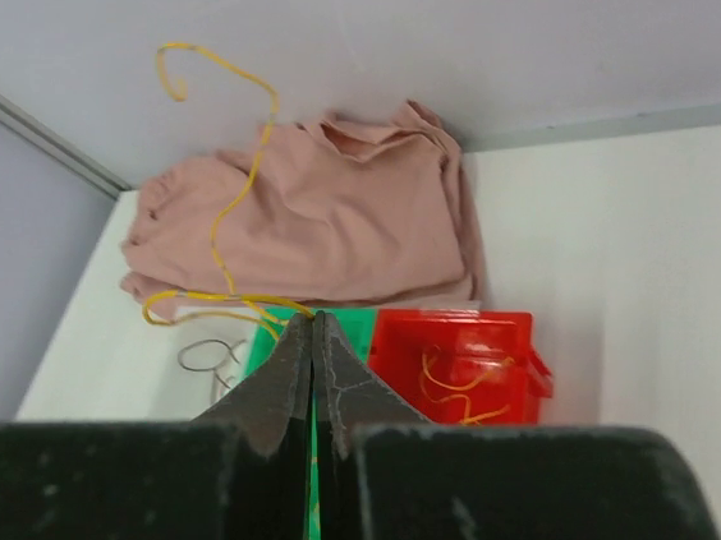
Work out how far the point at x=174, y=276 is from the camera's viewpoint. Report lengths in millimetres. 673 mm
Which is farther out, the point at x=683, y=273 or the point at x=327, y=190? The point at x=327, y=190
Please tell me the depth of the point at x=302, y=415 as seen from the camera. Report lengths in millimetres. 82 mm
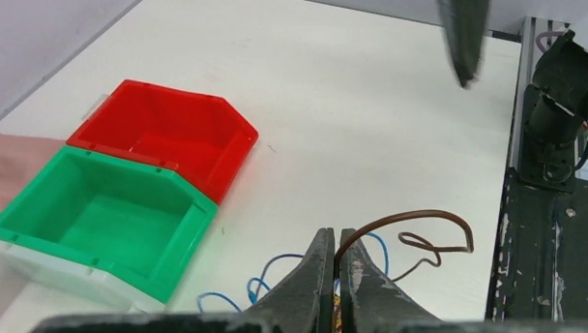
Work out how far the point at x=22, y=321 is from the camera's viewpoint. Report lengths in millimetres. 453 mm
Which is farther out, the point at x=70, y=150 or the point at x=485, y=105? The point at x=485, y=105
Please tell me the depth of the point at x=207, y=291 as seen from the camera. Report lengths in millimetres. 456 mm
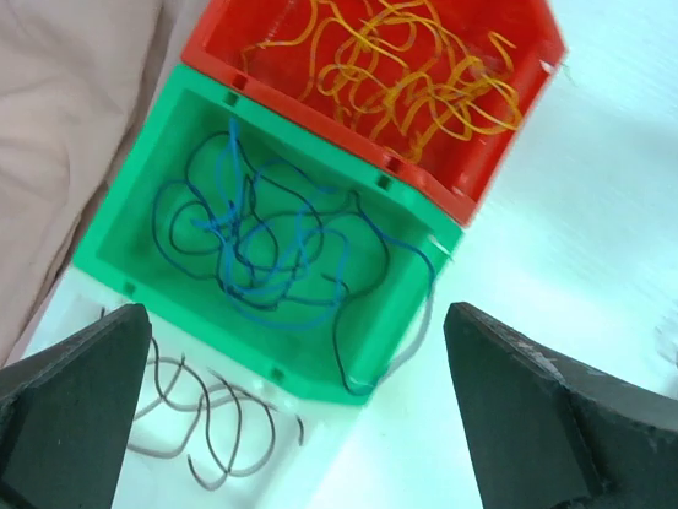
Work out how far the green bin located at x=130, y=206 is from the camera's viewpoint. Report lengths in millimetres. 278 mm
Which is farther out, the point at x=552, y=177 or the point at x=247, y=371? The point at x=552, y=177
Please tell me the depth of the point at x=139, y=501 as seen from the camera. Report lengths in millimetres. 345 mm
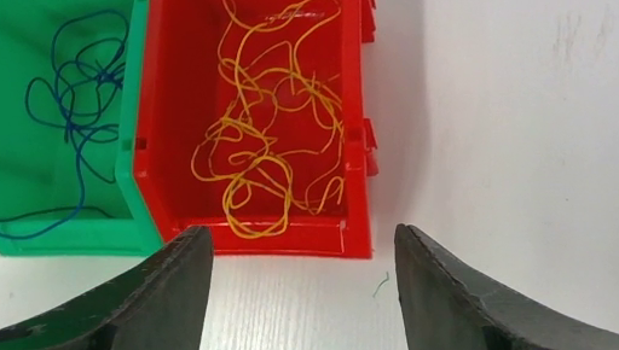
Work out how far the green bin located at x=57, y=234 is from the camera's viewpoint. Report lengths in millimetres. 318 mm
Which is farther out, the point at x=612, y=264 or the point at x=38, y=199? The point at x=38, y=199
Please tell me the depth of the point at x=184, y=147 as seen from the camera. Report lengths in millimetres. 306 mm
